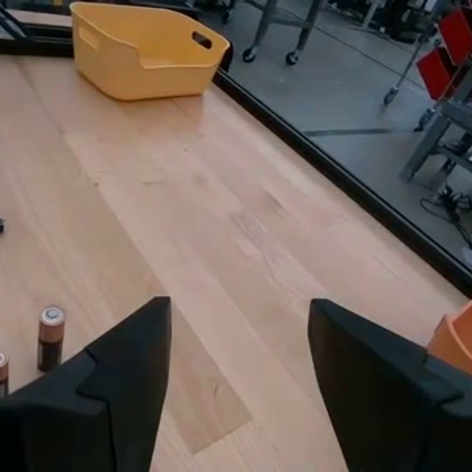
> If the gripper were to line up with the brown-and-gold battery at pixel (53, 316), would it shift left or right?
Should be left.
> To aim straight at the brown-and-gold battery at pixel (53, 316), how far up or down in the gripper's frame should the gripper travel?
Jog 2.5 inches down.
